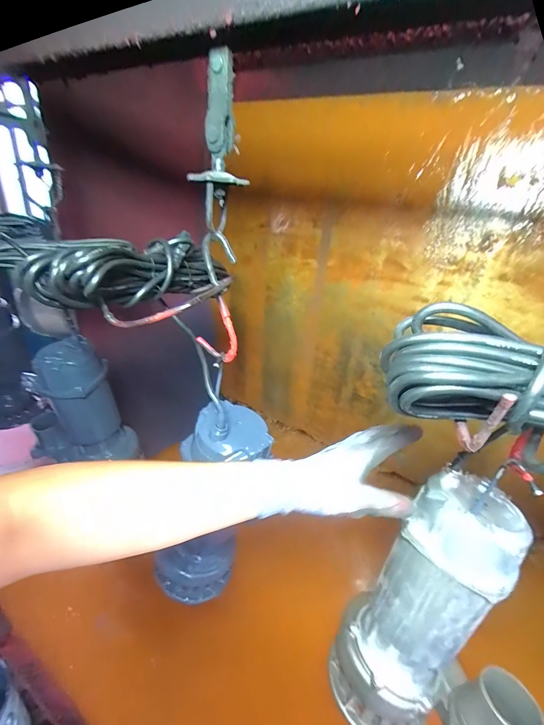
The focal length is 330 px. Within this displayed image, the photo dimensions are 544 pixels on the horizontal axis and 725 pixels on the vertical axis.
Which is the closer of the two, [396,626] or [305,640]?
[396,626]

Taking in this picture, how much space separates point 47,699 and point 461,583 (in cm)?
101.0

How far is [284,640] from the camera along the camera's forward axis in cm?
107.6

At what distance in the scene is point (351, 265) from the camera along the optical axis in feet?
3.631

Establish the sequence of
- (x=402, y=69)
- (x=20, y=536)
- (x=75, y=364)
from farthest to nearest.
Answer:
(x=402, y=69) > (x=75, y=364) > (x=20, y=536)

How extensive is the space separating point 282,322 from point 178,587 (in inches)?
37.05

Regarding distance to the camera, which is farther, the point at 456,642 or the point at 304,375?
the point at 304,375

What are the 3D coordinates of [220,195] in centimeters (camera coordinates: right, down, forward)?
(-6.5, -21.1, 41.7)

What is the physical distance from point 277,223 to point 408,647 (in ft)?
3.952

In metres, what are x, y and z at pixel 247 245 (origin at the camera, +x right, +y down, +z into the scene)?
(-0.095, -0.448, 1.269)

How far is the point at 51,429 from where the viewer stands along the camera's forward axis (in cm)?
82.0

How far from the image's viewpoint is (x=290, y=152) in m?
1.113

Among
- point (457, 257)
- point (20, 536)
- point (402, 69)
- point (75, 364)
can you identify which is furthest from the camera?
point (402, 69)

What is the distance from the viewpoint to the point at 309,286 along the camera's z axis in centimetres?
121.7

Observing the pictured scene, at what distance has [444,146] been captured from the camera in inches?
34.95

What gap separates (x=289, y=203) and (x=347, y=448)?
105.5 cm

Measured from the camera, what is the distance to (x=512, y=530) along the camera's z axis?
37.4 centimetres

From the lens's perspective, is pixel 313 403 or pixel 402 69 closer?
pixel 402 69

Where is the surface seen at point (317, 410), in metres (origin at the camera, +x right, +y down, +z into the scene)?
(0.201, 0.211, 1.458)

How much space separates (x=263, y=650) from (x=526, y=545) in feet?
3.446

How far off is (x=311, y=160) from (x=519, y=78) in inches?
22.75

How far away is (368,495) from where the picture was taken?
349 millimetres

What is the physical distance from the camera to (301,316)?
1.282m
